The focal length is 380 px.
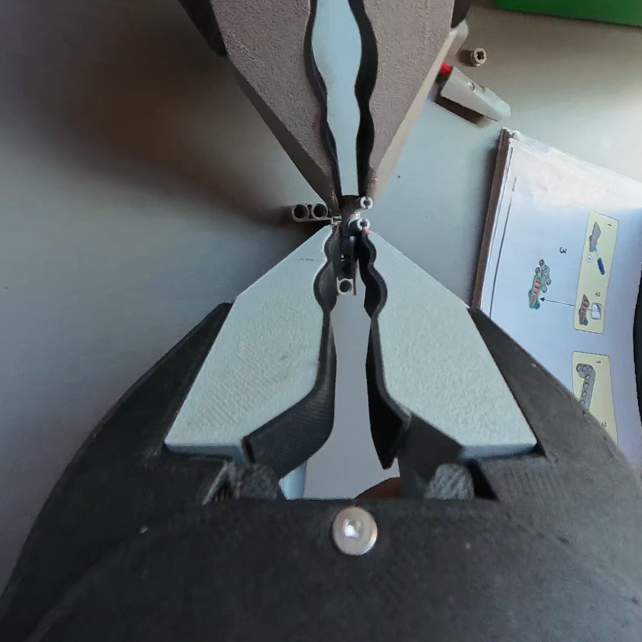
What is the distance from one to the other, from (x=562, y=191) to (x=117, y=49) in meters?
0.22

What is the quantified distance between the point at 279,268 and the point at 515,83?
0.556 feet

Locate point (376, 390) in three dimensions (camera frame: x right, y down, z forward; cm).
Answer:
(1.2, 1.3, 7.8)

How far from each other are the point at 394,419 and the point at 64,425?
125 millimetres

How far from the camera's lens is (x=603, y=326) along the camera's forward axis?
8.41 inches

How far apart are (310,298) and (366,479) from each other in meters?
0.12

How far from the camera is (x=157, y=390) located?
3.10 inches

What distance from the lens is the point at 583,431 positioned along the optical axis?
0.07 m

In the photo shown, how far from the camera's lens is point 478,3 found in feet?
0.53

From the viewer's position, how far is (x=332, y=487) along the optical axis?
181 mm

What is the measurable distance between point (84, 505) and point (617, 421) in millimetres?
257

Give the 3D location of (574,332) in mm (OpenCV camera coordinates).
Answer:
(145, 5, 205)

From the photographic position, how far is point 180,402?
7.7 cm

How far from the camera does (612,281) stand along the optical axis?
0.698ft

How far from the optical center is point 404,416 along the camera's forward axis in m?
0.07

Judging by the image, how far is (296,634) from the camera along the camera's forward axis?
1.84 inches

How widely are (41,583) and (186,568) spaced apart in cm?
2.0

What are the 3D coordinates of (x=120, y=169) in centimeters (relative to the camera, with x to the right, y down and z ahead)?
(-7.0, -5.5, 13.4)
